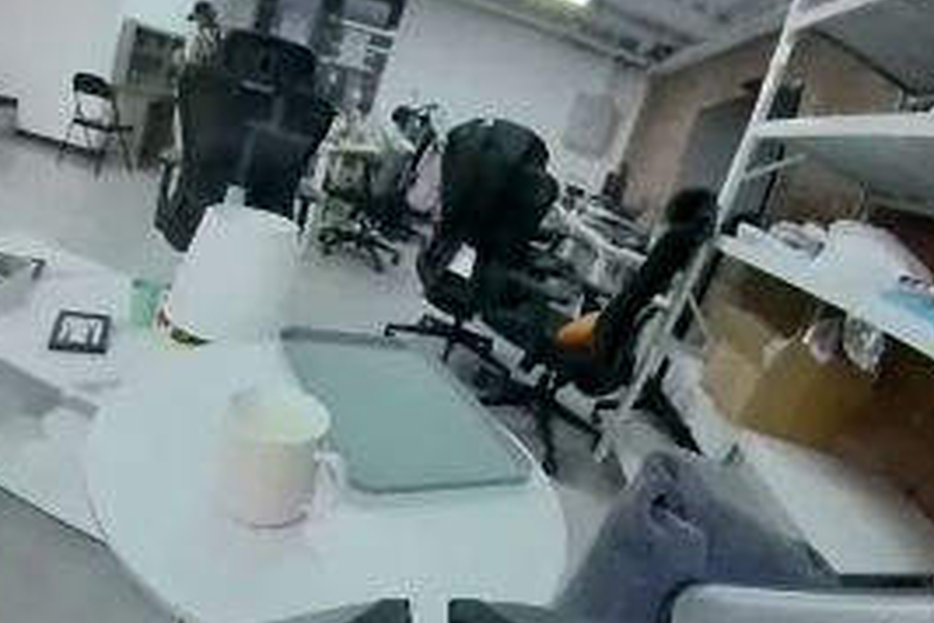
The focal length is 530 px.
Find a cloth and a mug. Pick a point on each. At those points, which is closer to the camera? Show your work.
Cloth: pixel (676, 533), depth ≈ 14.2 cm
Mug: pixel (278, 428), depth ≈ 39.2 cm
Comparison: 14.2 < 39.2
Answer: cloth
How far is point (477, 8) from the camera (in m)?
4.692
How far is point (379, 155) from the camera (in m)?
3.443
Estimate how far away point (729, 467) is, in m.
2.061
